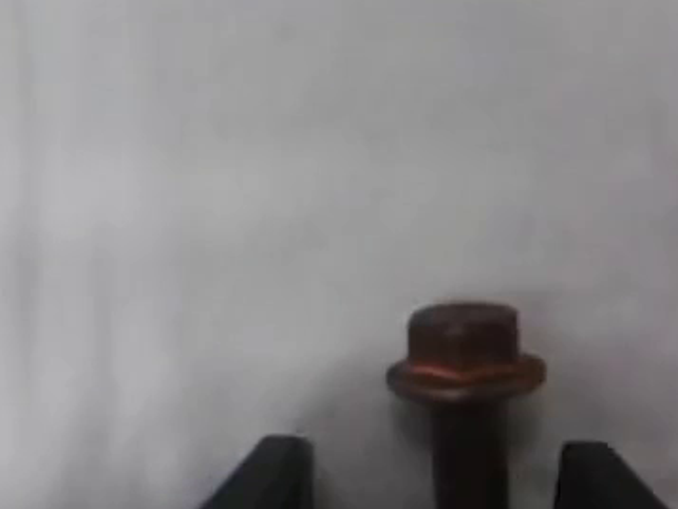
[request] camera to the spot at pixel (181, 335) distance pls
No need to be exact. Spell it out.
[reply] Thirteen centimetres.
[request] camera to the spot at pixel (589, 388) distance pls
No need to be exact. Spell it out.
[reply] Thirteen centimetres.
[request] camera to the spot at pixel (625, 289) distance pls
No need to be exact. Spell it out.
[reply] Thirteen centimetres.
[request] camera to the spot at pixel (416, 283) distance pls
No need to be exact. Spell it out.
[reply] Thirteen centimetres.
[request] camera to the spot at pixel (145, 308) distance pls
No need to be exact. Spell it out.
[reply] Thirteen centimetres.
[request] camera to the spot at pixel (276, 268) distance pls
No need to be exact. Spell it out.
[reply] Thirteen centimetres.
